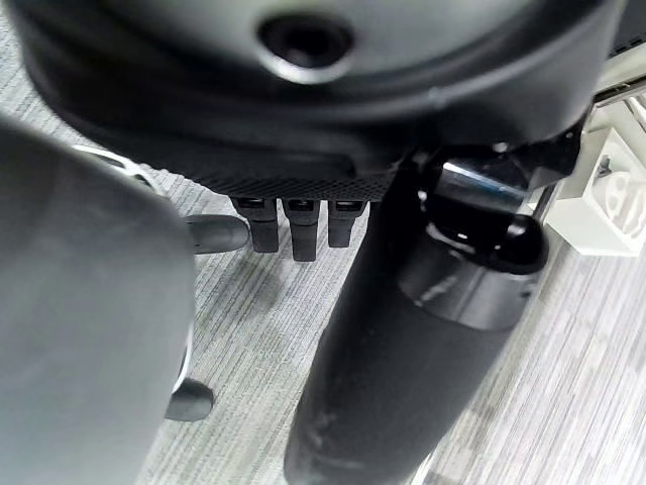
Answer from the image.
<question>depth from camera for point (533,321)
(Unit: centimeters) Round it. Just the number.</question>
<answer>90</answer>
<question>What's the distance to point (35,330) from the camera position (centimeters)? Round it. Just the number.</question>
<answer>9</answer>
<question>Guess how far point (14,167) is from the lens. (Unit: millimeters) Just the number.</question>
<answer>96</answer>
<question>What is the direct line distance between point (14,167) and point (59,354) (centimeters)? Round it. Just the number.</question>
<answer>6</answer>
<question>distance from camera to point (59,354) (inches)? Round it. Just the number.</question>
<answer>4</answer>
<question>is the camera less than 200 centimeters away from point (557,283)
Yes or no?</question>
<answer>Yes</answer>
